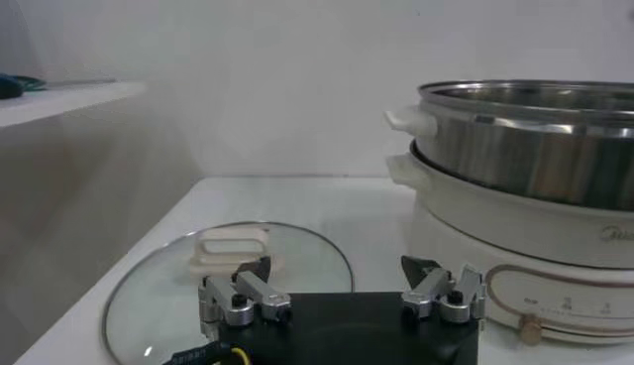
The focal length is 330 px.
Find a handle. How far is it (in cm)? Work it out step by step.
Pixel: (412, 121)
Endpoints: (386, 121), (436, 121)
Size in the image = 436 - 386 = 50 px
Actual size: about 5.1 cm
Depth = focal length * actual size / size in the image = 330 * 5.1 / 50 = 33.7 cm
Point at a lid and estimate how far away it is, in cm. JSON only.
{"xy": [151, 324], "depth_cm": 33.6}
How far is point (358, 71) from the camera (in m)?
0.645
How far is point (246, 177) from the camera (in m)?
0.731
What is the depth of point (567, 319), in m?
0.286
